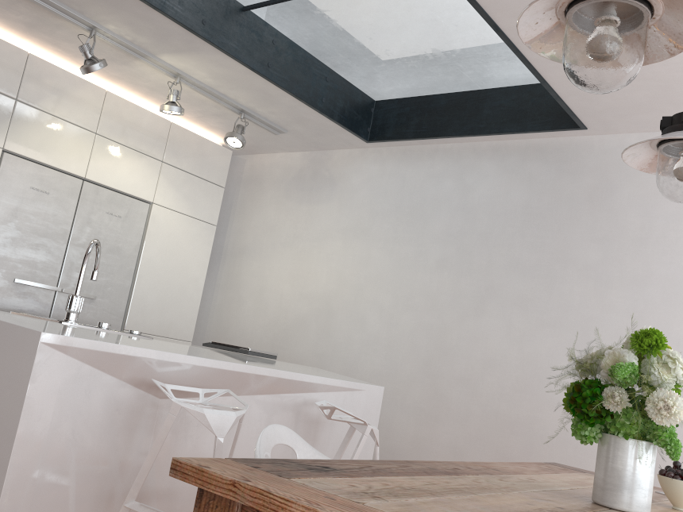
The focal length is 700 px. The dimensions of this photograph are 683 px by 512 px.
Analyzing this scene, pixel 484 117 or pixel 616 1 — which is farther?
pixel 484 117

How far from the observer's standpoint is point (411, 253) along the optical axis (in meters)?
4.67

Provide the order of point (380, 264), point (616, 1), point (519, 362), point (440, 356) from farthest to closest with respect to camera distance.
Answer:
point (380, 264) > point (440, 356) > point (519, 362) > point (616, 1)

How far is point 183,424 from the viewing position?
2.96m

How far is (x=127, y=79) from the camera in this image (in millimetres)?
4553

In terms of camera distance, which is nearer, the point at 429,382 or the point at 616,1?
the point at 616,1

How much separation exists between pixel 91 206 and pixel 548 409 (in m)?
3.09

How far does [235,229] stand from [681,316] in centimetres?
336

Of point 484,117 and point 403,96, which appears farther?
point 403,96

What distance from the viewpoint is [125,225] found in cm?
482

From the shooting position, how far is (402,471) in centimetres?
164

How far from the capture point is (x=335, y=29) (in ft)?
13.2

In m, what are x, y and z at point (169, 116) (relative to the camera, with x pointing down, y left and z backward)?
(-1.04, 1.28, -5.17)

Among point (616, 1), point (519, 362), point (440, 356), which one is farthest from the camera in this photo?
point (440, 356)

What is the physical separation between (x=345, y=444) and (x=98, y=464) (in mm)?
1264

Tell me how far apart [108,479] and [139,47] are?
2457 mm

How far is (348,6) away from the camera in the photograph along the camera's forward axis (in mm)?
3733

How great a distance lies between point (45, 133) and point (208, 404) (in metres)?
2.40

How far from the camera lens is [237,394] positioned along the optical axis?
316 cm

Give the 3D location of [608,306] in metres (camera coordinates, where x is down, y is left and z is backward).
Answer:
(0.27, -1.44, -3.86)

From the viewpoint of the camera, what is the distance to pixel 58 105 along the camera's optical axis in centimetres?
436

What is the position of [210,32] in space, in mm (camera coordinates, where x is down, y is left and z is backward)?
(-1195, 704, -3729)

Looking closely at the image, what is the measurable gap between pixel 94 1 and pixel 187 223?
202 cm
